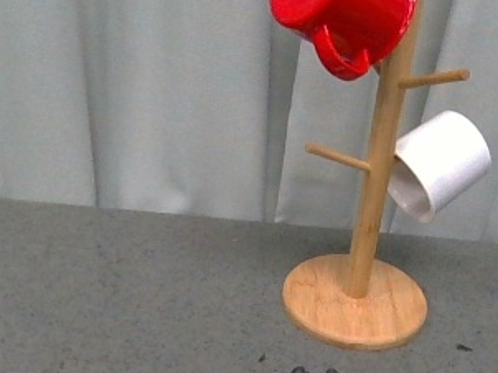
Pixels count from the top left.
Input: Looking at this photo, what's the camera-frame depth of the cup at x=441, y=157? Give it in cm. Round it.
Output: 51 centimeters
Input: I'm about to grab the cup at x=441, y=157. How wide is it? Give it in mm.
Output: 62 millimeters
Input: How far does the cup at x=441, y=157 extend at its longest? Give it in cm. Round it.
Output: 9 centimeters
